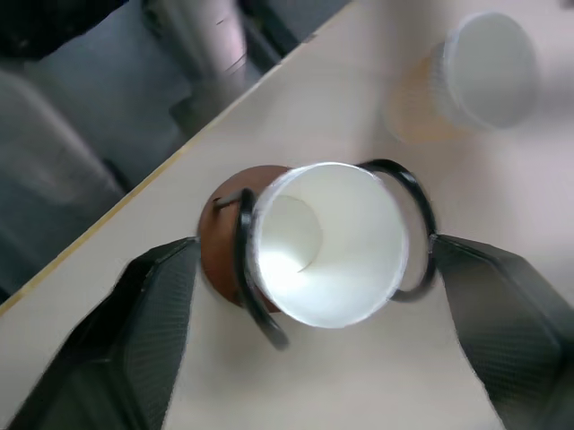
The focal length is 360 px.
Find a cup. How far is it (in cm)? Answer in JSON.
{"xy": [437, 105], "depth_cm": 22.6}
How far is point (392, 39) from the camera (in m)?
0.31
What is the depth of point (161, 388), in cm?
7.1
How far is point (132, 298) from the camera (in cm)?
6.5
